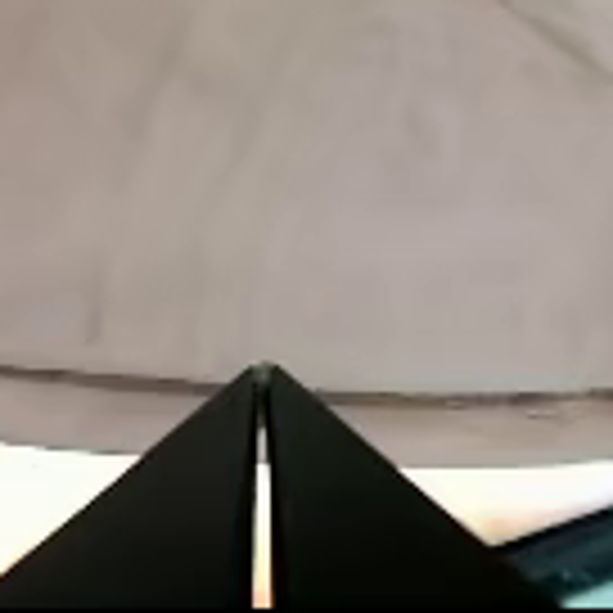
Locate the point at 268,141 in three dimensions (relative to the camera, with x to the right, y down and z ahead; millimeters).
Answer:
(-12, -50, 329)

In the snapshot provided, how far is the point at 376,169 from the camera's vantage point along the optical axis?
1.142 feet

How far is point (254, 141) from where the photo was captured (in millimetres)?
327

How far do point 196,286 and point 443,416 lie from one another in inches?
4.16

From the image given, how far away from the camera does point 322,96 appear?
0.337m

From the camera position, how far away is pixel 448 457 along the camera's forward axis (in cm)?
37.5

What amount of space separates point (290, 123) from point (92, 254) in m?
0.076

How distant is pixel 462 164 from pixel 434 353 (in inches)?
2.51

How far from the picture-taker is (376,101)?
13.65 inches

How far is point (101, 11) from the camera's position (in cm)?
30.1

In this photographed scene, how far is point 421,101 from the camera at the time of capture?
35.5 centimetres

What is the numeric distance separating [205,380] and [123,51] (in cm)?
10.0

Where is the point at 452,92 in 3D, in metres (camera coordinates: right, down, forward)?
(0.049, -0.071, 0.362)

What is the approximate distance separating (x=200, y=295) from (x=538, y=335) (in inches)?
5.17

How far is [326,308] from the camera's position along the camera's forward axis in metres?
0.343

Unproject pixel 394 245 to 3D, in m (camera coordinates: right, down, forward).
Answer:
(0.028, -0.020, 0.353)

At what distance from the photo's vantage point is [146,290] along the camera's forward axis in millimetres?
312

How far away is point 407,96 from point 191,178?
3.20 inches
